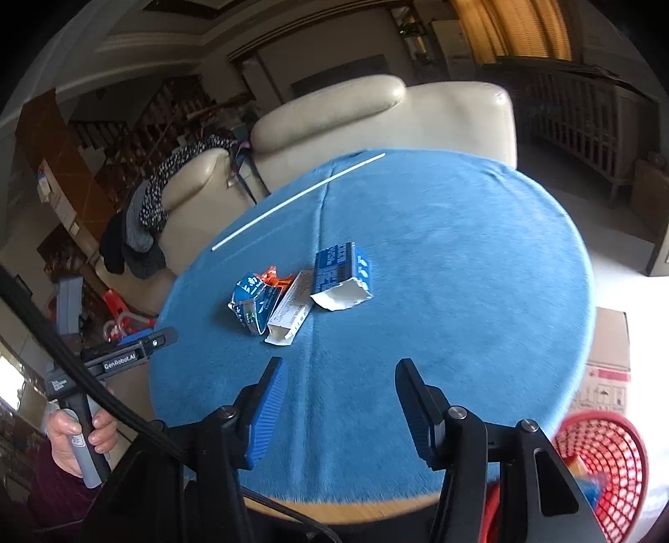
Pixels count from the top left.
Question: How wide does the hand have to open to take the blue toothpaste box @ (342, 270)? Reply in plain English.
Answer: To grasp the blue toothpaste box @ (342, 270), the gripper must open about 2.9 inches.

